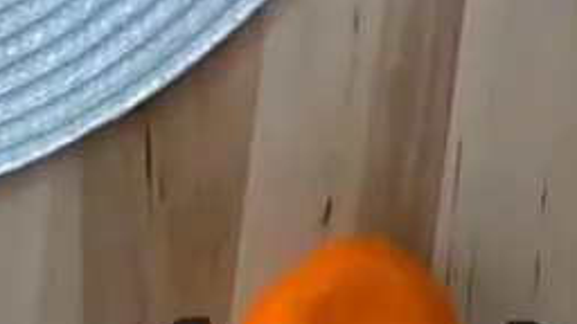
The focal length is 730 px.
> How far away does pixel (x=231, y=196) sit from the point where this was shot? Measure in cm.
16.3 centimetres
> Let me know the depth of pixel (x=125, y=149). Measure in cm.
16.5 centimetres
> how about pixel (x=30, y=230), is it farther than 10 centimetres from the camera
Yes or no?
Yes
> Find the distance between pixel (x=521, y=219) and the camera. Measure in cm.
16.1 centimetres
